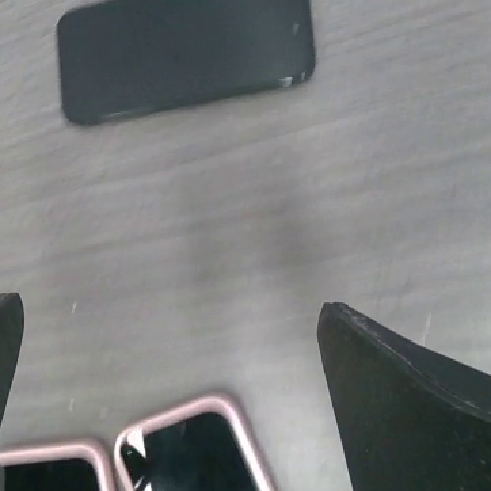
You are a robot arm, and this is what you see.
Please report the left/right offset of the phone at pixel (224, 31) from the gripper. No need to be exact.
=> Lining my fingers up with the phone at pixel (224, 31) takes a sideways move of 3 cm to the right.
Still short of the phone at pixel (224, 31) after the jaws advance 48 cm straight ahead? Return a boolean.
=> false
